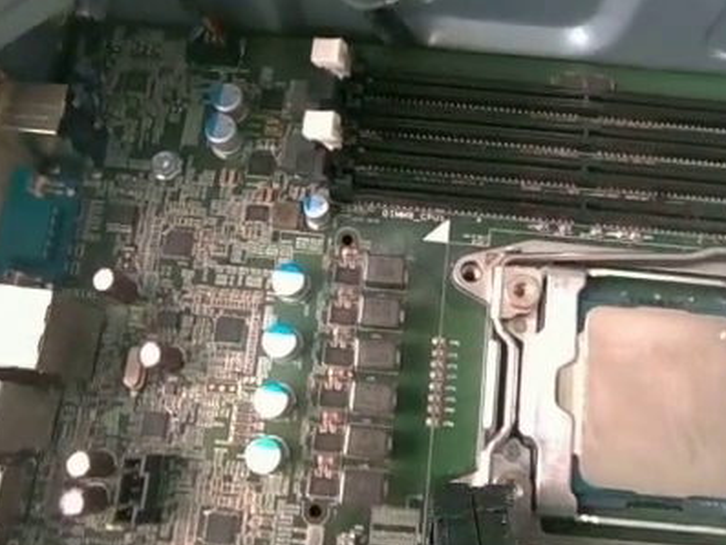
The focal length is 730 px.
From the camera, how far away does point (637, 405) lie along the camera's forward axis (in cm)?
16.7

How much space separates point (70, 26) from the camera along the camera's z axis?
0.644ft

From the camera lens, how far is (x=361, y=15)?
0.625 ft

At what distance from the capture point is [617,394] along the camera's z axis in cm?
16.7

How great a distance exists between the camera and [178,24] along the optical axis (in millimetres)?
203

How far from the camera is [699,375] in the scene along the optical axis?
0.167 meters

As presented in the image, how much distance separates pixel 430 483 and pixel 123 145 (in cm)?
11.8

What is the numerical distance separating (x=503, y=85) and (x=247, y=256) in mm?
82

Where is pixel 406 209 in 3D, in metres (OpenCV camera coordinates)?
(0.012, -0.017, 0.188)

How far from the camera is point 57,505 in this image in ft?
0.577

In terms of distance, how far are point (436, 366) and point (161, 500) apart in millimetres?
71

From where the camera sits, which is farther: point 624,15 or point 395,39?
point 395,39

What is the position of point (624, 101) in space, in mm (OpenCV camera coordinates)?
(71, -46, 189)

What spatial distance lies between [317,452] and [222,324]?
39 mm

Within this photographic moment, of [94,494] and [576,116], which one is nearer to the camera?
[94,494]

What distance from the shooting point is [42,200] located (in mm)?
188

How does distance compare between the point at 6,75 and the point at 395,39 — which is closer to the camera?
the point at 6,75

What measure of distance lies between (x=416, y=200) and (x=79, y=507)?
0.342 ft

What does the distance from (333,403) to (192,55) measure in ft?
0.336

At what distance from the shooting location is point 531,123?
188 millimetres

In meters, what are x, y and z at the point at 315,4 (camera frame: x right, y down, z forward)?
(-0.012, -0.070, 0.188)
